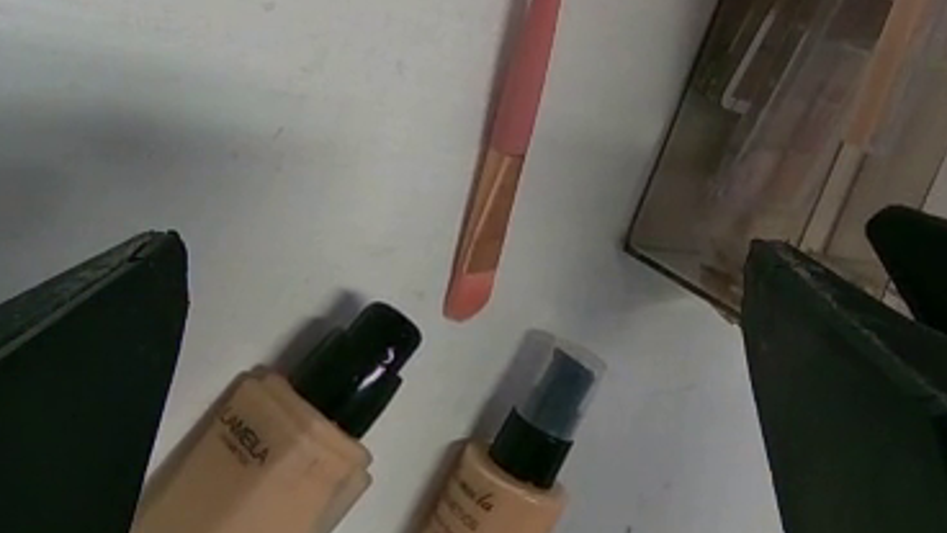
A graduated filter darkens the photo progressively toward its top edge. Which of the beige bottle at (243,505) or the black cap at (346,377) gets darkened more? Answer: The black cap.
With x growing to the right, is centre_x minus the beige bottle at (243,505)'s x less than zero? Answer: No.
